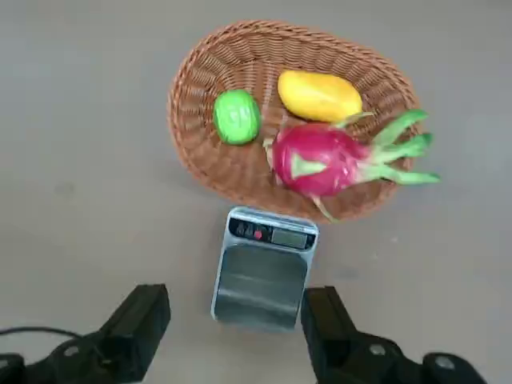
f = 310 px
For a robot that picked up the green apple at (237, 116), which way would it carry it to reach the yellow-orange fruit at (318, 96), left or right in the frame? right
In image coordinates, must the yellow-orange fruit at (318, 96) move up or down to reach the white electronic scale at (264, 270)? down
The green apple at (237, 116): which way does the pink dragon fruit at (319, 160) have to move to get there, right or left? left
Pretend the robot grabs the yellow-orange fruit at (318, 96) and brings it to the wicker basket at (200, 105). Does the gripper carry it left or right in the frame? left
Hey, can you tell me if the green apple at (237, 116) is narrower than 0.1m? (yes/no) Yes
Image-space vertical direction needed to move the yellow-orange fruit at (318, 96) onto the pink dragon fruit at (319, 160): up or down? down
